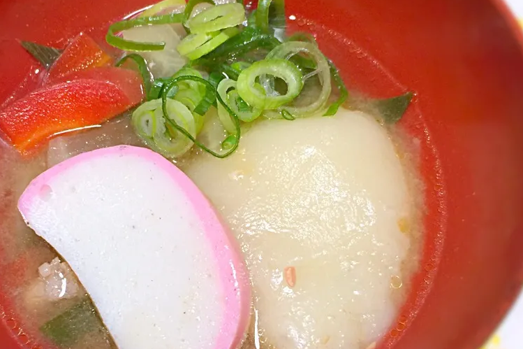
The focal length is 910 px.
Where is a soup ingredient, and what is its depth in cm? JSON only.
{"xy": [315, 233], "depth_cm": 16.0}
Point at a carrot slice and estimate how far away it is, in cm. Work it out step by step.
Position in the image: (68, 107)
Endpoints: (0, 131), (141, 80)
Span in the image = √((141 - 0)² + (131 - 80)²) = 150 px
Actual span ≈ 2.9 cm
Distance = focal length · actual span / span in the image = 910 · 2.9 / 150 = 17.6 cm
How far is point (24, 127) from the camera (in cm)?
17.6
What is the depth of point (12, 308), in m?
0.16
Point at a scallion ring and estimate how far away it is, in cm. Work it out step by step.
Position in the image: (188, 131)
Endpoints: (164, 83), (235, 149)
Span in the image = √((235 - 164)² + (149 - 83)²) = 97 px
Actual span ≈ 1.8 cm
Distance = focal length · actual span / span in the image = 910 · 1.8 / 97 = 16.9 cm
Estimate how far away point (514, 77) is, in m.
0.15
